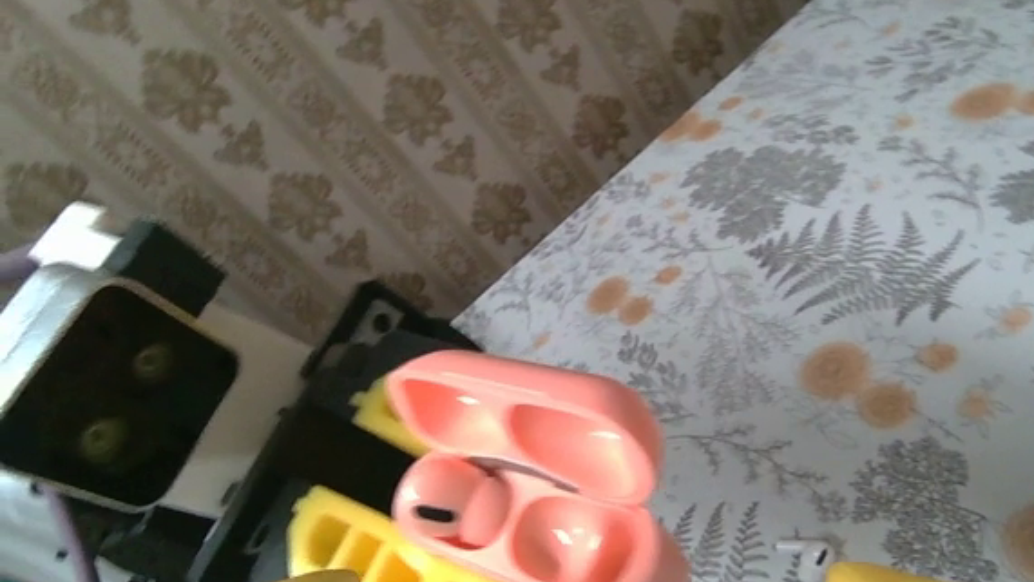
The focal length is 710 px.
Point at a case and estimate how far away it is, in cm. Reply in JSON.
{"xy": [529, 488], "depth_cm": 13.3}
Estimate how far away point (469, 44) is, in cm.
67.0
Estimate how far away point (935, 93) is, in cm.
52.6
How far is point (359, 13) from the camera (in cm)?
62.0
